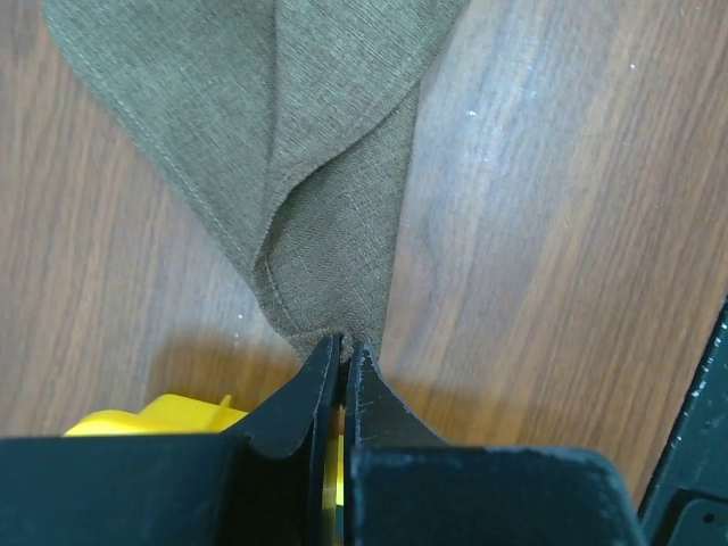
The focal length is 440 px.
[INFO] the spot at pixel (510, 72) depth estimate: 20.6 centimetres
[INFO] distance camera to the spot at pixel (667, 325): 22.9 centimetres
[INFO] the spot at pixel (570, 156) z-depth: 21.3 centimetres
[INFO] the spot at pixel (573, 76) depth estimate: 20.7 centimetres
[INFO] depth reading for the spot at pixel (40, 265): 21.3 centimetres
